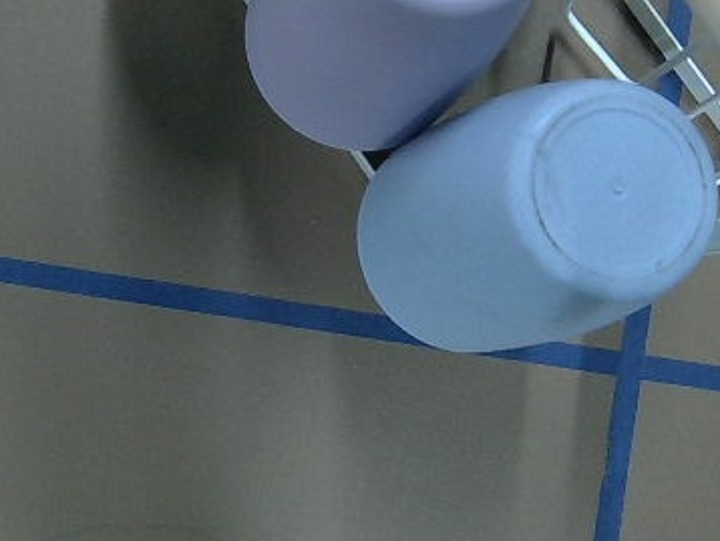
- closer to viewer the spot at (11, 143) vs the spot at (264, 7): the spot at (264, 7)
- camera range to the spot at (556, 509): 379mm
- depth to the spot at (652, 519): 384mm
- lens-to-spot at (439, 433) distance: 375mm
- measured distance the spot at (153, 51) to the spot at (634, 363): 231mm
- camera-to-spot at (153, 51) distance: 364mm
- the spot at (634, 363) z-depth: 384mm
